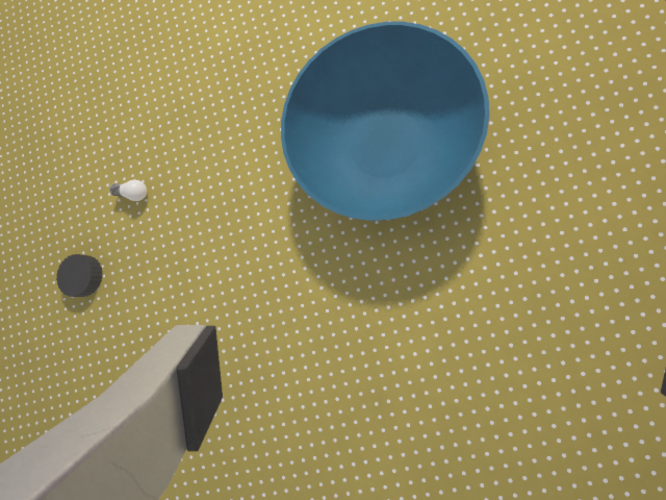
Find the depth of the cap at 79,275. No need to be exact. Write numbers in words.
Thirty-eight centimetres
The bowl at 385,121 is how far from the camera? No need to be exact. Write numbers in words.
Thirty-three centimetres
i need the depth for the bulb at 129,190
No need to be exact. Write numbers in words.
Thirty-seven centimetres
Given the point at 2,31 and the point at 566,430, return the one farther from the camera.
The point at 2,31
how far away is the point at 289,147 from the camera in this shot
No need to be exact. Write numbers in words.
Thirty-one centimetres
Which is more close to camera, the point at 437,20 or the point at 381,218?
The point at 381,218
Quick one: depth of the point at 597,455? No need to be exact. Write numbers in words.
Twenty-seven centimetres
distance the bowl at 385,121 and the cap at 79,275
No need to be exact. Write numbers in words.
Thirty-two centimetres
